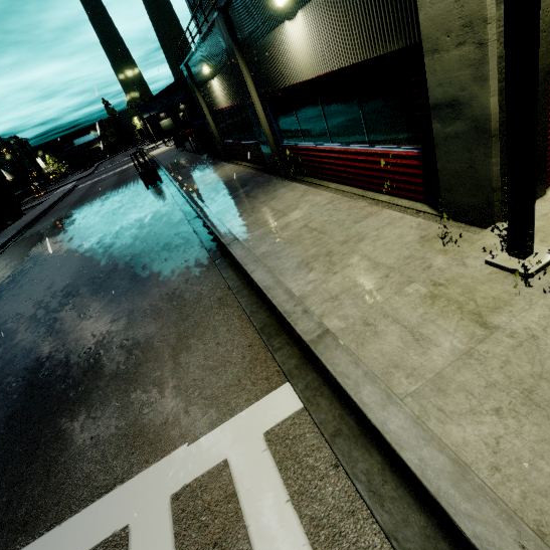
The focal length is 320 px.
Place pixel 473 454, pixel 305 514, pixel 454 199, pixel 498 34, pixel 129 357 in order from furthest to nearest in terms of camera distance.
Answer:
pixel 129 357 → pixel 454 199 → pixel 498 34 → pixel 305 514 → pixel 473 454

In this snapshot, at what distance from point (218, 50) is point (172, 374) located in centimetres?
1143

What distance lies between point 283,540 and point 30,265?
15709 millimetres

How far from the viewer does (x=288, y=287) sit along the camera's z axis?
5.06 metres

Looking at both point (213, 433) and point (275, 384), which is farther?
point (275, 384)

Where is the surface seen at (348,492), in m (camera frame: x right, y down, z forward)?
(0.61, 1.79, 2.76)

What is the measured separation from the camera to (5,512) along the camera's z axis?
12.7 feet

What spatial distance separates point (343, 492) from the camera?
9.12 ft

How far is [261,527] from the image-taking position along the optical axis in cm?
279

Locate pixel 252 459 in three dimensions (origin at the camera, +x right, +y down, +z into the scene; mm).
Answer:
(-218, 1811, 3299)

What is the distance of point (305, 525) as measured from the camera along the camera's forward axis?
2.69 meters

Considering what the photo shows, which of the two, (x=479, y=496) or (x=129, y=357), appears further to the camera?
(x=129, y=357)

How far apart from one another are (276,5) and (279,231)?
4975 mm

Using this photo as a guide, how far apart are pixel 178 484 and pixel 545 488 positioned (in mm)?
3067

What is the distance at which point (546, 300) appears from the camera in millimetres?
3215

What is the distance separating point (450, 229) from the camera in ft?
15.6

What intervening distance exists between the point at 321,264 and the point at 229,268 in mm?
2274

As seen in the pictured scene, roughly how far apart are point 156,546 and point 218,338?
2.53 m

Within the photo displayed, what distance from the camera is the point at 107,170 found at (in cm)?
5386

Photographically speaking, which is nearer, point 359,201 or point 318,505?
point 318,505

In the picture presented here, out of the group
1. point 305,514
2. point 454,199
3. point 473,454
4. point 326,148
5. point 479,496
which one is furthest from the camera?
point 326,148

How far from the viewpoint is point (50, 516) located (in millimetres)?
3611

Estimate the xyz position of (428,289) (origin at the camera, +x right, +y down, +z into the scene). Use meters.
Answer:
(1.88, 0.16, 3.92)
